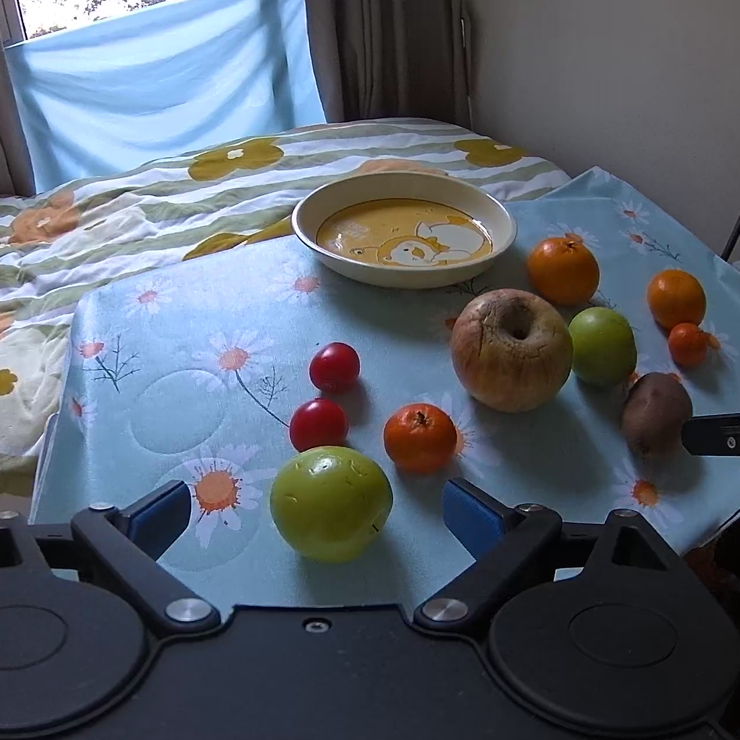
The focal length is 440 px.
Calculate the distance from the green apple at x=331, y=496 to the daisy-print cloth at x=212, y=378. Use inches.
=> about 5.9 in
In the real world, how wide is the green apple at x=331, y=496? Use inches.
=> about 2.0 in
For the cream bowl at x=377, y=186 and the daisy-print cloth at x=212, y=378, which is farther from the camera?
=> the cream bowl
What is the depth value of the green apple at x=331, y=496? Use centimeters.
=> about 17.7 cm
